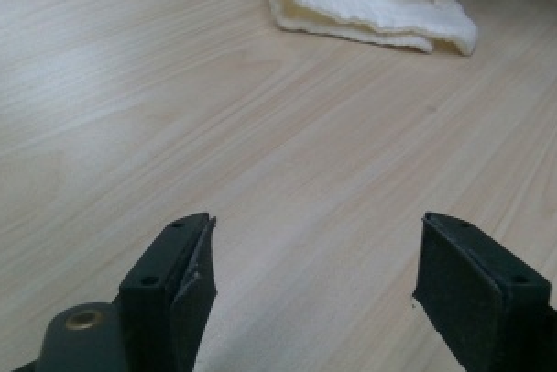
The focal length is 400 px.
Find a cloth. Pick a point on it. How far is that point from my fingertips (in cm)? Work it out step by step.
Where the fingertips would meet: pixel (312, 242), depth ≈ 11.4 cm
Cloth: pixel (376, 19), depth ≈ 27.0 cm
Forward = object depth − fingertip depth = 27.0 − 11.4 = 15.6 cm
Right of the fingertips ≈ 5.7 cm
Down from the fingertips ≈ -14.2 cm
Distance = √(forward² + right² + down²) = √(15.6² + 5.7² + (-14.2)²) = 21.9 cm
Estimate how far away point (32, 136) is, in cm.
18.5
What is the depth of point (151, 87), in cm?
21.5
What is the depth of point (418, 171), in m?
0.20
